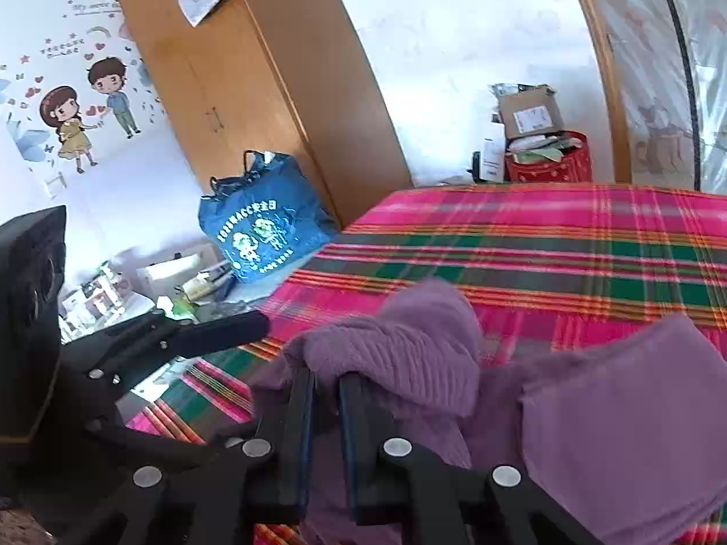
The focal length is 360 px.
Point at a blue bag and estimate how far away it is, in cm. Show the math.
Position in the image: (264, 217)
Opposite edges: (215, 241), (309, 182)
Size in pixels = √((309 − 215)² + (241 − 182)²) = 111 px
True size ≈ 28.3 cm
Depth = focal length × true size / size in pixels = 360 × 28.3 / 111 = 91.8 cm
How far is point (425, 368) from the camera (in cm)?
13.7
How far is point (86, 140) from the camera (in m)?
1.253
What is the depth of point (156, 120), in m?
1.491
